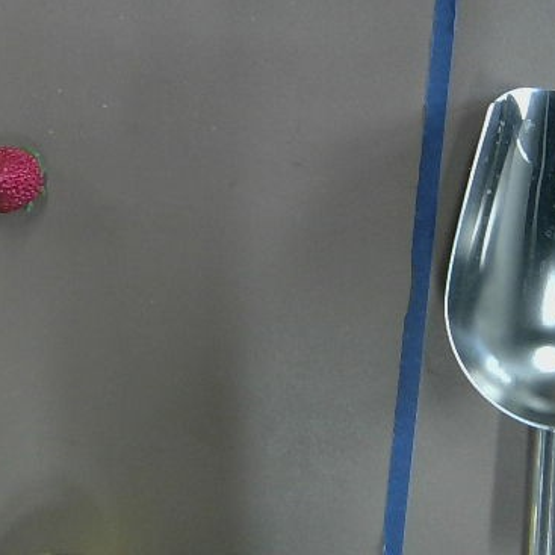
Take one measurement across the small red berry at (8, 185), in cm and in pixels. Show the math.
Physical size ≈ 3.0 cm
Opposite edges: (8, 147), (8, 212)
Apparent size = 212 - 147 = 65 px
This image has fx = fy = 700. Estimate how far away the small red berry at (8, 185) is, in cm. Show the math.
Distance = focal length · physical size / apparent size = 700 · 3.0 / 65 = 32.3 cm
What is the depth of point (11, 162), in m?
0.324
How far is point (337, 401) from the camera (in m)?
0.338
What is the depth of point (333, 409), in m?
0.338
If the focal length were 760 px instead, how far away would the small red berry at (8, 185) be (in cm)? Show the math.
Distance = focal length · physical size / apparent size = 760 · 3.0 / 65 = 35.1 cm
